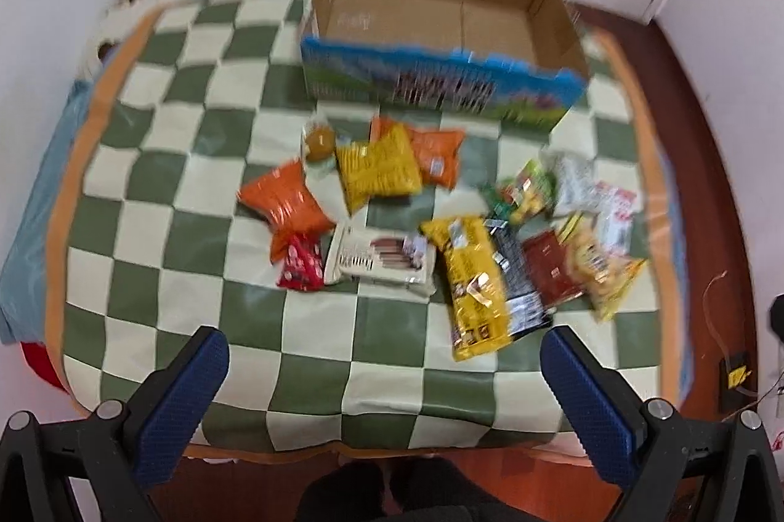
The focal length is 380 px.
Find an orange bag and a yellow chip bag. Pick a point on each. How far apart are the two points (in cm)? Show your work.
Orange bag: at (279, 195), depth: about 40.1 cm
Yellow chip bag: at (382, 167), depth: about 41.3 cm
Offset in the image plane: about 11.5 cm
Depth offset = 41.3 - 40.1 = 1.2 cm
Total distance = sqrt(offset in the image plane^2 + depth offset^2) = sqrt(11.5^2 + 1.2^2) = 11.6 cm
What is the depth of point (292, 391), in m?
0.353
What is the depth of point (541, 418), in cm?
33.6
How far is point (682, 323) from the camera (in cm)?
39.1
